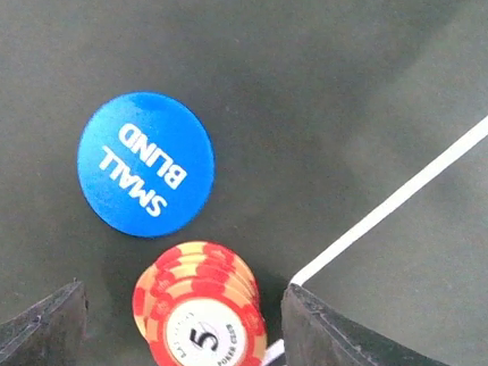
Input: From where this photo was taken, how far away is the blue chip?
Output: 151mm
Input: For a two-finger grasp, how wide is the blue chip?
Output: 49mm
